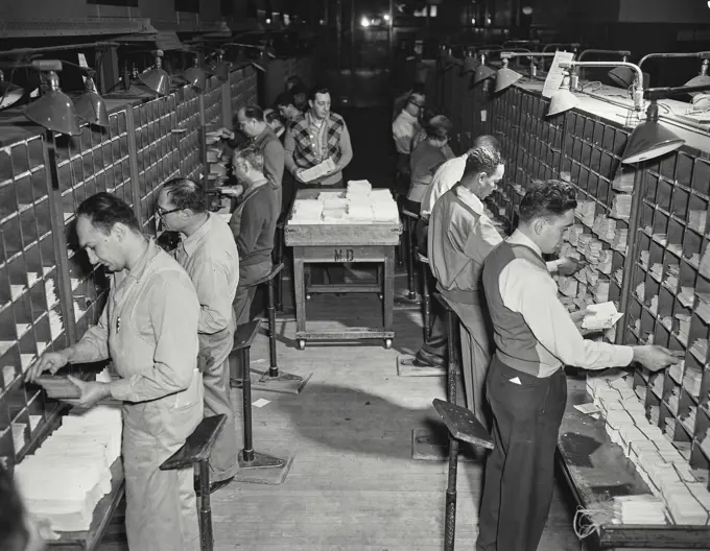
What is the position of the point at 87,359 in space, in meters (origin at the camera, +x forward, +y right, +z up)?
(3.73, -1.34, -0.42)

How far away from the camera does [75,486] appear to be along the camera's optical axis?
10.5 ft

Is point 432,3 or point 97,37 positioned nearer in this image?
point 97,37

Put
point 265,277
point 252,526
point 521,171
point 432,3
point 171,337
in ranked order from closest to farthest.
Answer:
point 171,337, point 252,526, point 265,277, point 521,171, point 432,3

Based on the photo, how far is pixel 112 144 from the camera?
5016 millimetres

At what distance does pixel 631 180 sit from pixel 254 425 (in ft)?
10.6

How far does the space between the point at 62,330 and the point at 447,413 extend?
2.10m

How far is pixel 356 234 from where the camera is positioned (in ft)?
22.1

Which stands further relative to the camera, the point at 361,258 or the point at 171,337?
the point at 361,258

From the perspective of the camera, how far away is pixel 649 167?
4.25m

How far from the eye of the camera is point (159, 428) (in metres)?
3.39

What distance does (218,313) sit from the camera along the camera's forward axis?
4.34 meters

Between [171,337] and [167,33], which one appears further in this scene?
[167,33]

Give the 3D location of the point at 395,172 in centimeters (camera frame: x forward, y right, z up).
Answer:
(1250, 68, 173)

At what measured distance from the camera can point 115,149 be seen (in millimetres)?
5094

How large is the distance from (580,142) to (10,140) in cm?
392

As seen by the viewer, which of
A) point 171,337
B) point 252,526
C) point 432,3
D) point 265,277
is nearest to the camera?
point 171,337

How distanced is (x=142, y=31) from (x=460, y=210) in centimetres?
380

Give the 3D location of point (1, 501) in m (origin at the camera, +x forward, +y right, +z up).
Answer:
(1.61, -0.76, -0.49)

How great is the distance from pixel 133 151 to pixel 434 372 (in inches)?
124

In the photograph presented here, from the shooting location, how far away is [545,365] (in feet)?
11.4

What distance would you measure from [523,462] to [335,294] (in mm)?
5192

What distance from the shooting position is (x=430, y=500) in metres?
4.71
